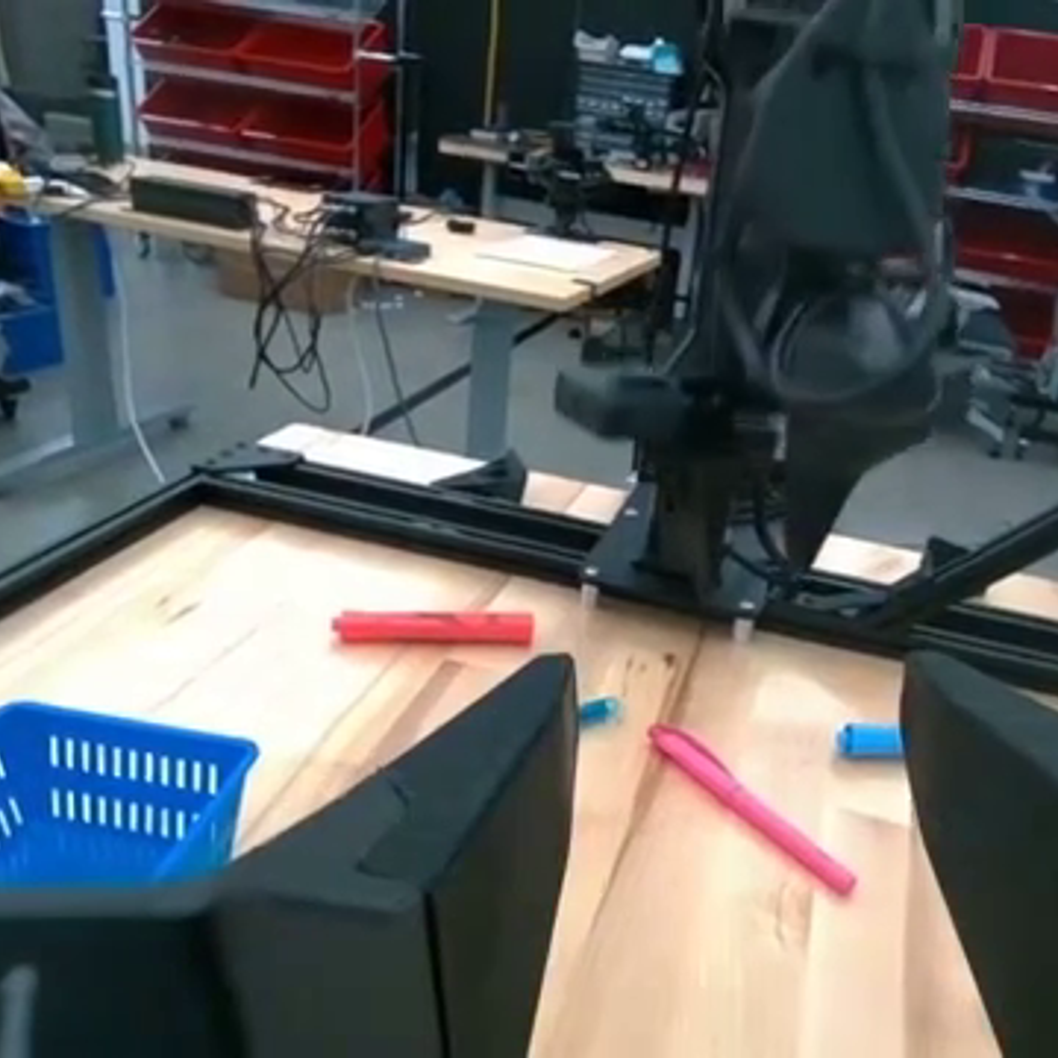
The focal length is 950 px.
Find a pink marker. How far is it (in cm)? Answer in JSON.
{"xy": [674, 745], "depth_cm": 51.7}
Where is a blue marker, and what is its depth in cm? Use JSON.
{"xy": [865, 739], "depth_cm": 53.5}
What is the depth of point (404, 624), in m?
0.579
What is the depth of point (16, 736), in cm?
39.7
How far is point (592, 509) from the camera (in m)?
0.791
